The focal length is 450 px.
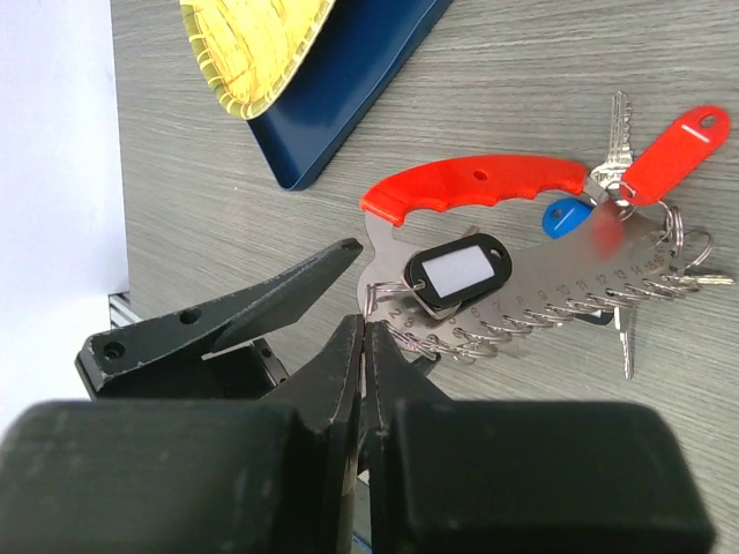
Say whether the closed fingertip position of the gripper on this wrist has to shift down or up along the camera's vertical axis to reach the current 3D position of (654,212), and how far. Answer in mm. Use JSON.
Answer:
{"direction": "up", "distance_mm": 47}

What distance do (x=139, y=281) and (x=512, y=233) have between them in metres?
0.534

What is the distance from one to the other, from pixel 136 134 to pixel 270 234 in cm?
27.7

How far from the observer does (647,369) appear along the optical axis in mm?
221

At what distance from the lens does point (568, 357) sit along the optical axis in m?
0.245

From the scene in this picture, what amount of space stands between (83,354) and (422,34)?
0.242 meters

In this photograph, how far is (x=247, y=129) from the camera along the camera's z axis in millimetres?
398

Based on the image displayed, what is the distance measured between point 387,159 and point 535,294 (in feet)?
0.549

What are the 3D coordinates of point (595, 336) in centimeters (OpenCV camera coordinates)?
(11.7, 3.1, 23.4)

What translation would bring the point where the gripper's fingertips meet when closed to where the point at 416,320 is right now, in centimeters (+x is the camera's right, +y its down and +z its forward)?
(1.8, -0.3, 0.5)

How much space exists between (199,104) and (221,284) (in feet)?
0.594

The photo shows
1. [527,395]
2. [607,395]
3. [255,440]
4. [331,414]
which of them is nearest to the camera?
[255,440]

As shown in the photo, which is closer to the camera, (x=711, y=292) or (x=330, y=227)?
(x=711, y=292)

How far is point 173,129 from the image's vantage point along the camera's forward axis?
0.483 meters

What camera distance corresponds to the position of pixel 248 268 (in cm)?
43.3

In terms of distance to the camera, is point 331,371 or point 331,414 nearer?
point 331,414

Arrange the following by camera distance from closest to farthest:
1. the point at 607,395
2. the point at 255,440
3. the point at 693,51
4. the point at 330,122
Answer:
the point at 255,440
the point at 693,51
the point at 607,395
the point at 330,122

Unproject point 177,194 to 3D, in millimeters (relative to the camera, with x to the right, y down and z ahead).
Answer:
(-216, -91, 502)

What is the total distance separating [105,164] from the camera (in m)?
0.625

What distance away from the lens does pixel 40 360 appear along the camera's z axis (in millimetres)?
648

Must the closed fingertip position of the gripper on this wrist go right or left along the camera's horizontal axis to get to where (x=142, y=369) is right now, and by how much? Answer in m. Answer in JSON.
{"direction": "left", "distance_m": 0.091}

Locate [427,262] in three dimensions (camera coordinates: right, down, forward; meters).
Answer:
(0.020, -0.005, 0.160)

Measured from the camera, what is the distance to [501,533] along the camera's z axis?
29 mm

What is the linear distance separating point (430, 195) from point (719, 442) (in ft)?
0.576

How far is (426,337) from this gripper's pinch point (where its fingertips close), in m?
0.022

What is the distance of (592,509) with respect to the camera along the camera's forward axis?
30 mm

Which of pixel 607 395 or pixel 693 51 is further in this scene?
pixel 607 395
